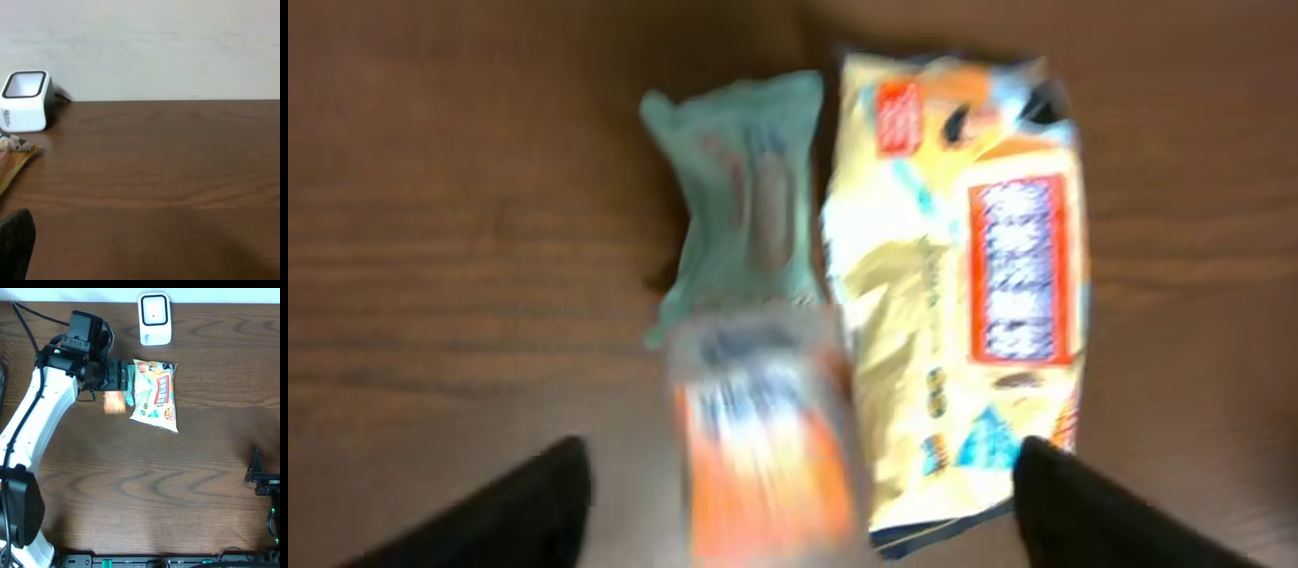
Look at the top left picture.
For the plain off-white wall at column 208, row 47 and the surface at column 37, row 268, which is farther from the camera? the plain off-white wall at column 208, row 47
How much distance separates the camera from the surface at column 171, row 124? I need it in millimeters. 509mm
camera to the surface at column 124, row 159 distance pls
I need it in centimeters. 41.4cm
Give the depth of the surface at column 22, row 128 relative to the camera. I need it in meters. 0.498m
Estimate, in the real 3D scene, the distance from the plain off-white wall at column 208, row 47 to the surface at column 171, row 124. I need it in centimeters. 19.8cm
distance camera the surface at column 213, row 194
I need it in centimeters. 33.4cm
